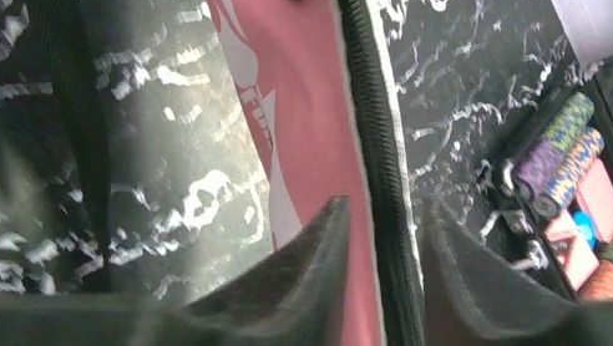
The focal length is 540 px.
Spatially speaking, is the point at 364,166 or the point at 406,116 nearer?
the point at 364,166

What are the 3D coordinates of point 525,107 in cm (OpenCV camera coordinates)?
(25.7, -7.6, 60.2)

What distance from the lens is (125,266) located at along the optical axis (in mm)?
361

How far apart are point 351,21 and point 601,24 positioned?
623mm

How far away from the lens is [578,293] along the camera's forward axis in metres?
0.598

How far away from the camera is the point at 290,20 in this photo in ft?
0.559

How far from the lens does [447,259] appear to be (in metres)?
0.096

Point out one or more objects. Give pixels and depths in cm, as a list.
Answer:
- black zipper [370,118]: 15.4 cm
- pink bag [285,82]: 19.0 cm
- black strap [49,20]: 34.5 cm

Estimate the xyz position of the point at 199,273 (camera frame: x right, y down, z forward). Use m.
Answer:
(-0.070, 0.067, 0.385)

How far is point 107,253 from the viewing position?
35.6 cm

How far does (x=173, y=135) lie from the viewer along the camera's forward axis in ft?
1.252

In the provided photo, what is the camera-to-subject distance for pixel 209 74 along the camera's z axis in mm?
398

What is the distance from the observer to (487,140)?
0.560 metres

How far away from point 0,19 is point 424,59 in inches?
13.54

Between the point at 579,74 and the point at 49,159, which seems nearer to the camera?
the point at 49,159

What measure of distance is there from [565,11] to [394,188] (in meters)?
0.624

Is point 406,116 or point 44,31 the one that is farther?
point 406,116

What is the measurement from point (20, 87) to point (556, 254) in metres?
0.502
